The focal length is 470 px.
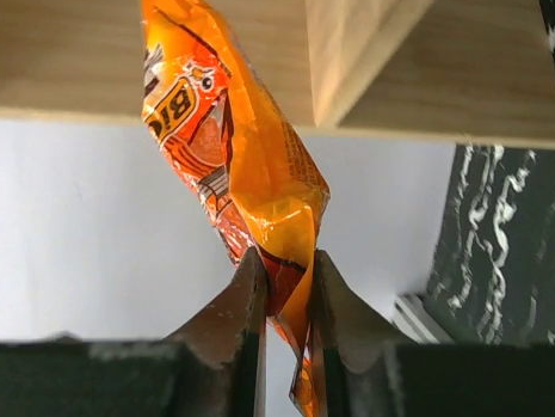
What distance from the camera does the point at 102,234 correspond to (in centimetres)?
53.7

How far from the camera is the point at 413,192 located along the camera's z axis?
1.977 ft

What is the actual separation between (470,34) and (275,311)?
0.330m

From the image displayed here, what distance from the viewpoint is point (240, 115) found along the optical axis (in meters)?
0.141

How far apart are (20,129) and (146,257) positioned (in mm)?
190

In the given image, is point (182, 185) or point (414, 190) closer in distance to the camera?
point (182, 185)

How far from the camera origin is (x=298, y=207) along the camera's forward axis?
125mm

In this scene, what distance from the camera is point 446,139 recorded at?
0.341m

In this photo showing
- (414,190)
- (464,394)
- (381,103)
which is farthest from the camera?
(414,190)

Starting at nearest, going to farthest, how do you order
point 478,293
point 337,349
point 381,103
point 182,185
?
point 337,349
point 381,103
point 478,293
point 182,185

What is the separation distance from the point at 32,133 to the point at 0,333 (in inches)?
9.52

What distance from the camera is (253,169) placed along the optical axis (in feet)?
0.433

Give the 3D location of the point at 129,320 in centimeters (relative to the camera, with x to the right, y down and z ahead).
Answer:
(-18.0, 13.7, 58.0)

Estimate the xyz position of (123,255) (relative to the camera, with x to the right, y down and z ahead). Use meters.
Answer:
(-0.178, 0.054, 0.550)

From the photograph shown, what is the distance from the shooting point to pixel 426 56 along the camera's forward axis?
13.62 inches

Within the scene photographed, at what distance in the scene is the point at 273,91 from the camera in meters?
0.311

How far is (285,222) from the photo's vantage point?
124 mm

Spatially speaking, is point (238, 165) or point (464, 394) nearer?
point (464, 394)

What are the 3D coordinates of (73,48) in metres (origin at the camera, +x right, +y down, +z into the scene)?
(-0.125, -0.098, 0.289)

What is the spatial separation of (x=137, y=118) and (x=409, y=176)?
1.308 ft

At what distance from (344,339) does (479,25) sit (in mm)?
371

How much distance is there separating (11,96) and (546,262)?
0.413 m

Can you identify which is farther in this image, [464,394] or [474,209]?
[474,209]
